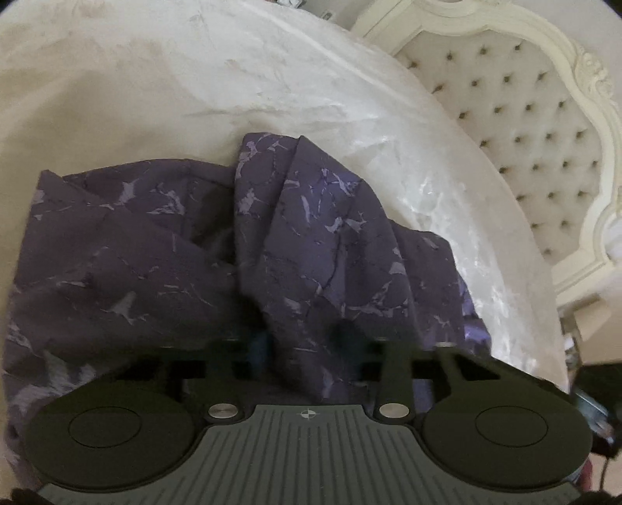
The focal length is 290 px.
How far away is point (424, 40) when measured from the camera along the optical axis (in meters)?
0.952

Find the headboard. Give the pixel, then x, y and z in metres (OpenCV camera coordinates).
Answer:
(525, 117), at (0.944, -0.637, 0.879)

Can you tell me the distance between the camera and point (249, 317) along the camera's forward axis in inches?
5.34

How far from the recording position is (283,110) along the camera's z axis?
10.91 inches

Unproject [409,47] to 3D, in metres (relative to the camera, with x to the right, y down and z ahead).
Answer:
(0.468, -0.990, 1.003)

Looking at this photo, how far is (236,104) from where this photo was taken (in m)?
0.233

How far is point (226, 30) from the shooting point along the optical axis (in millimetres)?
297

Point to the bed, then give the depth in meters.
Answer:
(156, 97), 0.174 meters

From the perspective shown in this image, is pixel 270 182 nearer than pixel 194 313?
No

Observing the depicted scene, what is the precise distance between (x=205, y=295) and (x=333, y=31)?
999mm

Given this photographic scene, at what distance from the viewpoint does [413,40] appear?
977mm

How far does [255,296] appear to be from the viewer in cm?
13.4

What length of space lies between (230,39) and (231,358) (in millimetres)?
390

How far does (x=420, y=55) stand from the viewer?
1.001 metres

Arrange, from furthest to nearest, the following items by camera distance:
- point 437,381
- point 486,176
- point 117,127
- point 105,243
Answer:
1. point 486,176
2. point 117,127
3. point 105,243
4. point 437,381

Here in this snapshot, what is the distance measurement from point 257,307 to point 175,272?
1.67 inches

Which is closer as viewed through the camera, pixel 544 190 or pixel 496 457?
pixel 496 457

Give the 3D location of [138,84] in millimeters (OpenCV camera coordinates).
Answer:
(-129, -139, 167)

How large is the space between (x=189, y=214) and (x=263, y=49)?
336mm

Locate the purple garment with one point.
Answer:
(311, 241)
